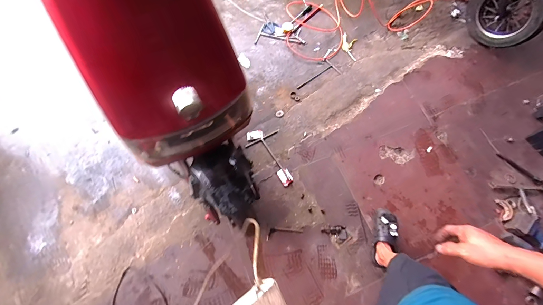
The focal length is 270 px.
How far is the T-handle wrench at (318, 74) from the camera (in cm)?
156.7
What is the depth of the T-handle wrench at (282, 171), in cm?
134.4
